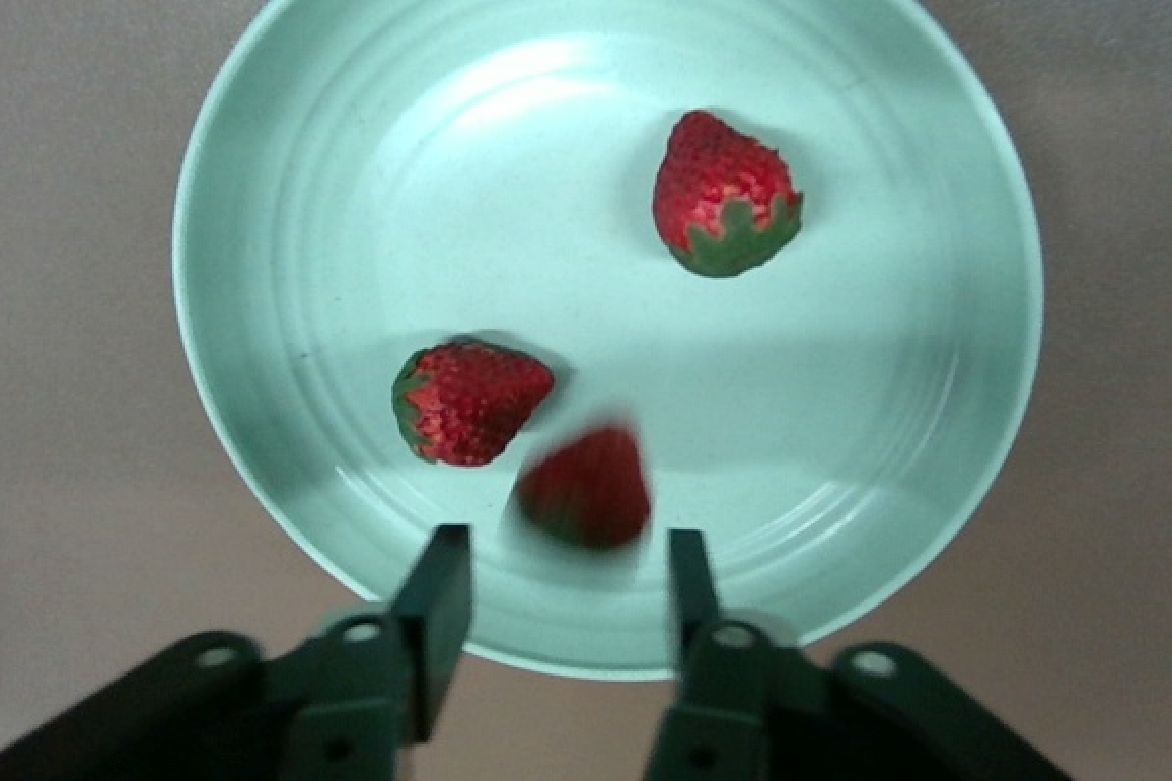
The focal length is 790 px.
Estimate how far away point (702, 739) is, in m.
0.09
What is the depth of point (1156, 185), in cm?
18.0
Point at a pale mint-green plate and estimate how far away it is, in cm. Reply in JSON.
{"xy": [327, 74], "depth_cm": 17.6}
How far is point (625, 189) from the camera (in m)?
0.19
